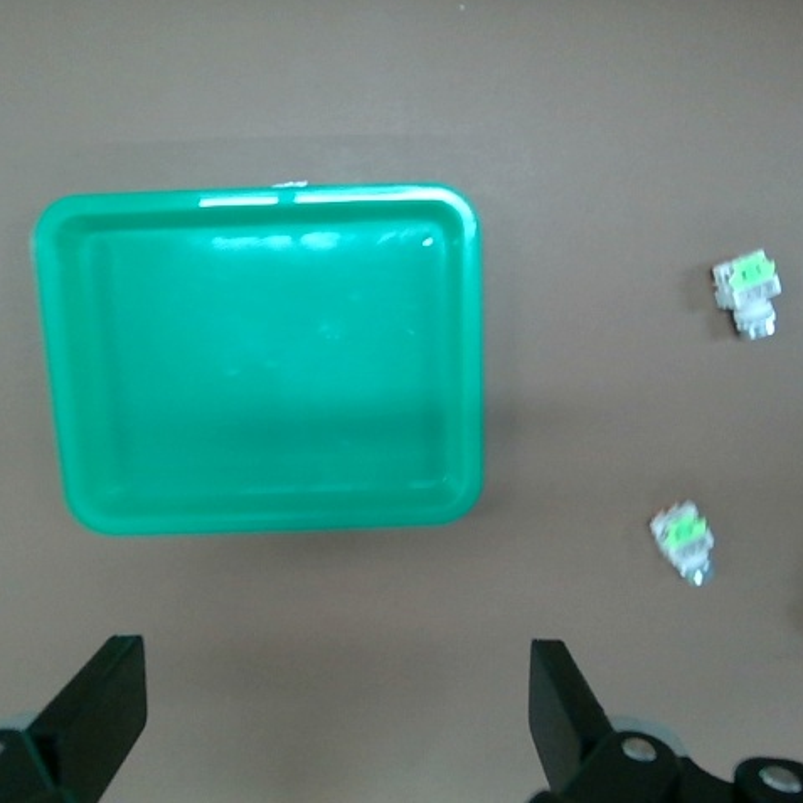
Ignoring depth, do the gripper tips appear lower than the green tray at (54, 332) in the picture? yes
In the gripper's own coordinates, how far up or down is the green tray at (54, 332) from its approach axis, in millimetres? up by 89
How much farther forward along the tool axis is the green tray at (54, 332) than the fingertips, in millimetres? 338
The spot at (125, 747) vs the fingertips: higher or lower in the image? lower
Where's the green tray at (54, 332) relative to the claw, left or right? left
